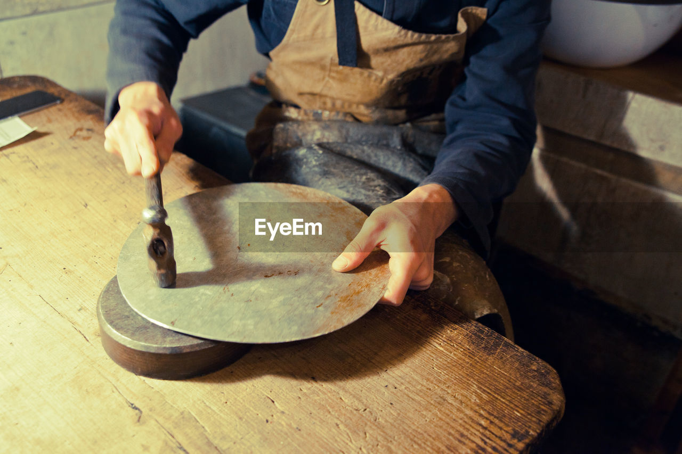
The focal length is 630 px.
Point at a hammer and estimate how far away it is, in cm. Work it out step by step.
Pixel: (158, 234)
Edges: (151, 177), (165, 286)
Apparent size = √((165 − 151)² + (286 − 177)²) = 110 px
True size ≈ 11.5 cm
Depth = focal length × true size / apparent size = 630 × 11.5 / 110 = 65.9 cm
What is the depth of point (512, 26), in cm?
97.6
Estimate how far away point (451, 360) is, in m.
0.671
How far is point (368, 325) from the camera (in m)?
0.707
